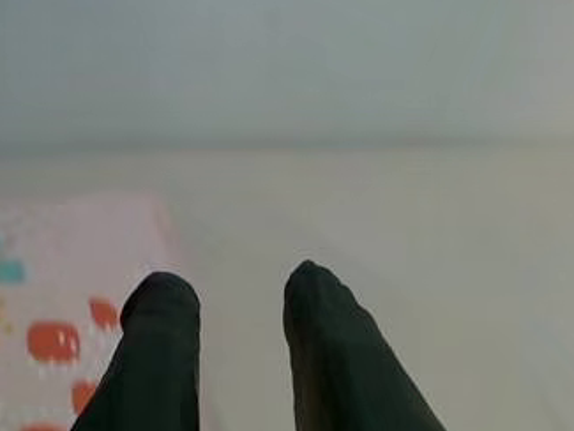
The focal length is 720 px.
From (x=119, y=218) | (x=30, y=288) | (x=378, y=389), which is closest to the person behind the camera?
(x=378, y=389)

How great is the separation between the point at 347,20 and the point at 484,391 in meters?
0.48

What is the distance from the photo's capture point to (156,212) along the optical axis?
624mm

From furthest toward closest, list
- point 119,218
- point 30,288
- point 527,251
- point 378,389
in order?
1. point 527,251
2. point 119,218
3. point 30,288
4. point 378,389

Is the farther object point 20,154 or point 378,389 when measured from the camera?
point 20,154

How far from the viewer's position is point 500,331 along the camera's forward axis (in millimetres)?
700

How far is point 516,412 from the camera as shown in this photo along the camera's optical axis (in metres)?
0.61

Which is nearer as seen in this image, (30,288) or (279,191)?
(30,288)

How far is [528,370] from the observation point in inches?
25.92

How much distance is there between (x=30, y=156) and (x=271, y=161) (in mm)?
304

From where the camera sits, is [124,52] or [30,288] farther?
[124,52]

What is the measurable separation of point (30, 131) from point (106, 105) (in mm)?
102

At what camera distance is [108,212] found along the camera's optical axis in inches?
22.41

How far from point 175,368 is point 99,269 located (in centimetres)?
42.8

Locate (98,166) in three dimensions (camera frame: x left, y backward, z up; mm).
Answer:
(232, -862, 59)

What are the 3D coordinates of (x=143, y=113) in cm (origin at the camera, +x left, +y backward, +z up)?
(18.3, -89.8, 12.9)

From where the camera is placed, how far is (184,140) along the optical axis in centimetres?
93.1

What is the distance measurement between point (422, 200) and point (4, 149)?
0.52m

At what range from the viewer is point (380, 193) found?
2.898 ft

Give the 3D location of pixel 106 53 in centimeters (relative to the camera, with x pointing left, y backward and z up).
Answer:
(21.9, -84.8, 19.7)

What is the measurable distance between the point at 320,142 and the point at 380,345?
906 mm

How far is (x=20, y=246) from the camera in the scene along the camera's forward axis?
48.3cm

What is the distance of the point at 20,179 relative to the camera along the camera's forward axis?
813 millimetres
